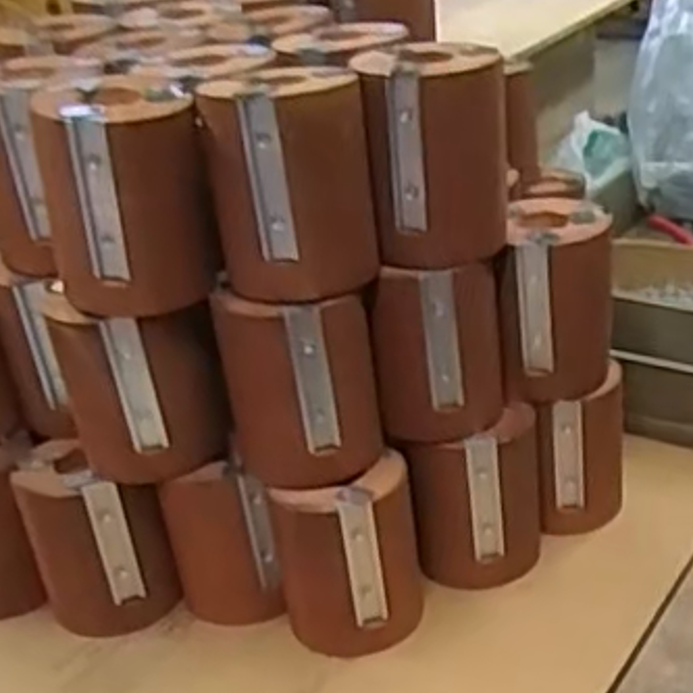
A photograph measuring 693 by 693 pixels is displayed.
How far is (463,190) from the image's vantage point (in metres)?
0.619

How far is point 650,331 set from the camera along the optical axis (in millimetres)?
900

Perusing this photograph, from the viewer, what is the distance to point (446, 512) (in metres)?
0.675

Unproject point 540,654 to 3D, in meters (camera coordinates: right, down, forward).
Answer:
(0.108, 0.172, 0.627)

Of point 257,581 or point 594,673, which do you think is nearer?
point 594,673

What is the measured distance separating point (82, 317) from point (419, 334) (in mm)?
176

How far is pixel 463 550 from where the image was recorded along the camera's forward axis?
0.681 m

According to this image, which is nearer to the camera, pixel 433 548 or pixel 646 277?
pixel 433 548

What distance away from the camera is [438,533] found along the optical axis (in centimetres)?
68.1

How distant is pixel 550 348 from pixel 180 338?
0.210 meters

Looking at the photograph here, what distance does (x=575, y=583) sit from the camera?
688mm

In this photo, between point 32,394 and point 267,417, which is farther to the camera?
point 32,394

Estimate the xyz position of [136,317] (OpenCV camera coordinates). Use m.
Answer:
(-0.106, -0.013, 0.625)

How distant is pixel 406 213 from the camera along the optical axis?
623mm

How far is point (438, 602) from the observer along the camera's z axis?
684mm

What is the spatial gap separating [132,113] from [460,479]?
257 millimetres

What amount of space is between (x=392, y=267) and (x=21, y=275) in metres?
0.211

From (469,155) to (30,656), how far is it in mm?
386

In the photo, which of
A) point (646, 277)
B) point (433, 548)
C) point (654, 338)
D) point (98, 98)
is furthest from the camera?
point (646, 277)

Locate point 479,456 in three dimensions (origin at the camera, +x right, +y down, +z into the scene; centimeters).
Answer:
(7.6, 6.3, 65.7)

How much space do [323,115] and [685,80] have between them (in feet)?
2.151

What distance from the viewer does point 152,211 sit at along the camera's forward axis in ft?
1.991

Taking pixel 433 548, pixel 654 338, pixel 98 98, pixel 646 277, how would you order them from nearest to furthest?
1. pixel 98 98
2. pixel 433 548
3. pixel 654 338
4. pixel 646 277
